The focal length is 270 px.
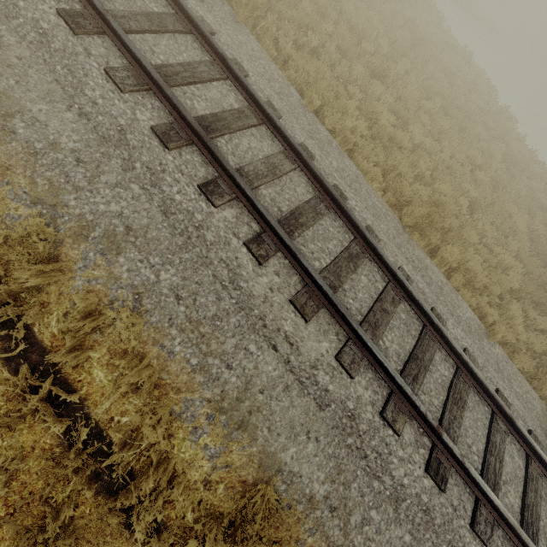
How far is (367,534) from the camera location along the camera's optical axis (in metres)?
3.21

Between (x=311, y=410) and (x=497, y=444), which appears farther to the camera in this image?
(x=497, y=444)

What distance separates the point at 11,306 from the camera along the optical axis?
9.09ft

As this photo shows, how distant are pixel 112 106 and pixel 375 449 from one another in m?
5.63

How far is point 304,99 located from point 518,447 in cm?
832

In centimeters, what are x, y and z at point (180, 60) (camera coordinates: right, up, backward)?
(-151, 348, -446)

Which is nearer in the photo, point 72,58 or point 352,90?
point 72,58

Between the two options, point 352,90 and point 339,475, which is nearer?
point 339,475

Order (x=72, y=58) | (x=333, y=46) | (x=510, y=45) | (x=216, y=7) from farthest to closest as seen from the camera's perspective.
1. (x=510, y=45)
2. (x=333, y=46)
3. (x=216, y=7)
4. (x=72, y=58)

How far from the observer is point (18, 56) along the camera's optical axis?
3.34m

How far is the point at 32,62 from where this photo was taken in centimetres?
340

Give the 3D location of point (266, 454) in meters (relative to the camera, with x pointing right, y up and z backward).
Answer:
(-0.08, -2.01, -3.04)

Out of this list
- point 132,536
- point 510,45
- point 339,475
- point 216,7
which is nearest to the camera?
point 132,536

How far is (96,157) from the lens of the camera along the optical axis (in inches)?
131

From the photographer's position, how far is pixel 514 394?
5.72m

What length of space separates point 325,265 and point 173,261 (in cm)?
224

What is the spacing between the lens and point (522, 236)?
941cm

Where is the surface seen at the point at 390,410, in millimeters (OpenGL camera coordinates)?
(1610, -1893, -3773)

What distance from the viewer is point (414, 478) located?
11.9ft

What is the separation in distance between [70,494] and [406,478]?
385 centimetres

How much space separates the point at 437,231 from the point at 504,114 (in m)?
15.4

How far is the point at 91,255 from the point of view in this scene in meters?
3.00

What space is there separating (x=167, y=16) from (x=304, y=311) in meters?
5.40
